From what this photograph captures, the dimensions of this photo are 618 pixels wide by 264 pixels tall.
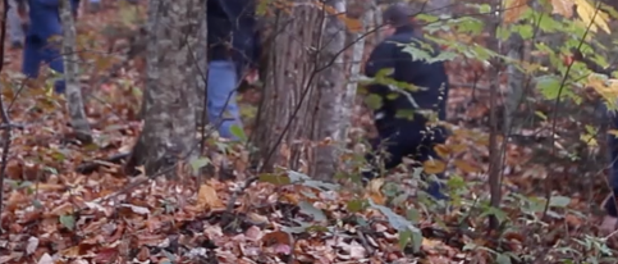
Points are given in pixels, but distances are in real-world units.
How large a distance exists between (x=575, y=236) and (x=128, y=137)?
3.65 metres

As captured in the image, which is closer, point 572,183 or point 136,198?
point 136,198

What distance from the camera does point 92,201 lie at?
660cm

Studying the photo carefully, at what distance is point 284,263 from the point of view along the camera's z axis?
584 cm

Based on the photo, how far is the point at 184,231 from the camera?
19.9 feet

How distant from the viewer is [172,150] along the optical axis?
23.3 feet

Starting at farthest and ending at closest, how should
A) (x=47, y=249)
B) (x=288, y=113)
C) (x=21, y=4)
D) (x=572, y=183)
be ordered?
(x=21, y=4) > (x=572, y=183) > (x=288, y=113) > (x=47, y=249)

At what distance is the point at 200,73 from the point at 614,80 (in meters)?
2.52

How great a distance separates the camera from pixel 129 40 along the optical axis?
1233cm

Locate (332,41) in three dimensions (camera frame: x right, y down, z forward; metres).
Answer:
(0.16, -0.62, 7.58)

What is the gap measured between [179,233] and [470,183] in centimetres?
282

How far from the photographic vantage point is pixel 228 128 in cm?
863

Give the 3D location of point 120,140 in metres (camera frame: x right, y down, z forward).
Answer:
(-1.51, 0.07, 8.74)

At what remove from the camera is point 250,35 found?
8786mm

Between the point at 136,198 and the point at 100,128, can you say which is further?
the point at 100,128

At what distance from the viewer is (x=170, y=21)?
6.90m

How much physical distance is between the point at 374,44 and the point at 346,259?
213 inches

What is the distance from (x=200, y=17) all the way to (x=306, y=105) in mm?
911

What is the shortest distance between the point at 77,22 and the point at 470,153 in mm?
6678

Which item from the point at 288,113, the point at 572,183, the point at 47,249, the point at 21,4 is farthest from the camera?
the point at 21,4

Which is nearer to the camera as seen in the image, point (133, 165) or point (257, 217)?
point (257, 217)

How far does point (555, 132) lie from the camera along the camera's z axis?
27.9 feet

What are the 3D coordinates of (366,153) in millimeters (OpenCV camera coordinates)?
(428, 157, 8226)
